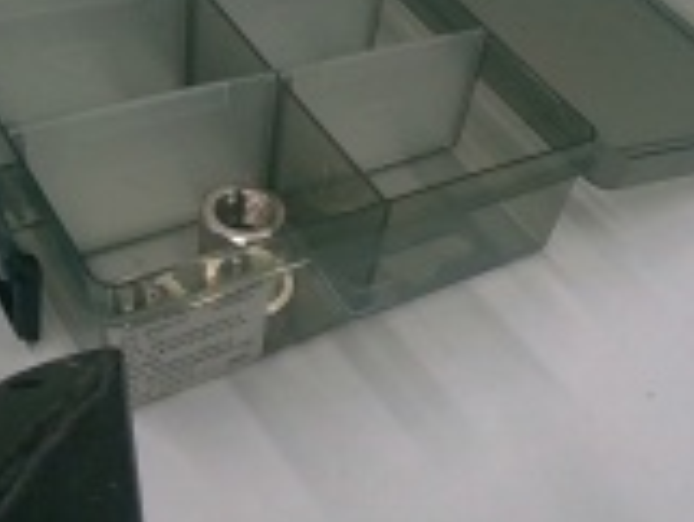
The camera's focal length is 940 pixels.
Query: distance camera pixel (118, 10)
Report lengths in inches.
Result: 10.0 inches
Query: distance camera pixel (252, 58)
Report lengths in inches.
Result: 9.4 inches
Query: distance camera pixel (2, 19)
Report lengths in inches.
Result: 9.4 inches
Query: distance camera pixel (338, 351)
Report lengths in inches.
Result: 9.0 inches
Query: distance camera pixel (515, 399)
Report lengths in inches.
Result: 8.9 inches
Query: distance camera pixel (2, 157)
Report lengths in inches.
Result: 8.0 inches
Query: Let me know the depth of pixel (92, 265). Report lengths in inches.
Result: 9.2 inches
